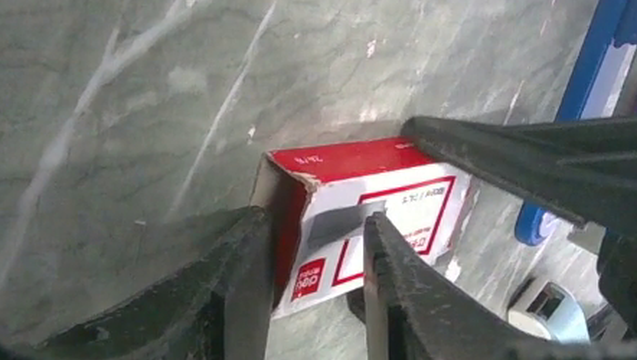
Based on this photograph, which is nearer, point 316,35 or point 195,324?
point 195,324

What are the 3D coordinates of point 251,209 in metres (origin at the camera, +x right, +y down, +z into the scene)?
(-0.015, 0.006, 0.140)

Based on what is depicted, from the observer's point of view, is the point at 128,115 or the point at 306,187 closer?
the point at 128,115

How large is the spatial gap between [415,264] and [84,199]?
0.198 feet

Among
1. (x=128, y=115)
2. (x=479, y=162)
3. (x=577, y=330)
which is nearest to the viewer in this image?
(x=128, y=115)

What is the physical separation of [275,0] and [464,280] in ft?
0.607

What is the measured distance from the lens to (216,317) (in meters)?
0.086

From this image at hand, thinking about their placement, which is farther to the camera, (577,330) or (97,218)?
(577,330)

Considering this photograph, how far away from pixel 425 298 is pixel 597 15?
19.6 centimetres

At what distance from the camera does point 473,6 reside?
17.5 centimetres

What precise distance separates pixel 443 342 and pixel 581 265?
0.387m

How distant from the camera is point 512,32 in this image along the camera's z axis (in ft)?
0.653

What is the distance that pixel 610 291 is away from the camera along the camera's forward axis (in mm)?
197

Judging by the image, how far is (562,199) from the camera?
0.149 metres

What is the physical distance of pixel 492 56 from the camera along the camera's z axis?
19.8cm

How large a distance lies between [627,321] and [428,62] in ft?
0.329

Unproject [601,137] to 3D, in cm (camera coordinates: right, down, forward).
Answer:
(8.2, -1.2, 17.7)

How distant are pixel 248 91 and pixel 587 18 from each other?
0.549ft

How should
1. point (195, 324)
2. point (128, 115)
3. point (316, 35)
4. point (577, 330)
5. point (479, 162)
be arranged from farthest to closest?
point (577, 330)
point (479, 162)
point (316, 35)
point (128, 115)
point (195, 324)

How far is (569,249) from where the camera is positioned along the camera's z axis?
1.249 feet

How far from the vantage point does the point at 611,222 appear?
14.4 cm

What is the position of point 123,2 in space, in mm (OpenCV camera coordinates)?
(-32, -29, 101)

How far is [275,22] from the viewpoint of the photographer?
0.413 ft
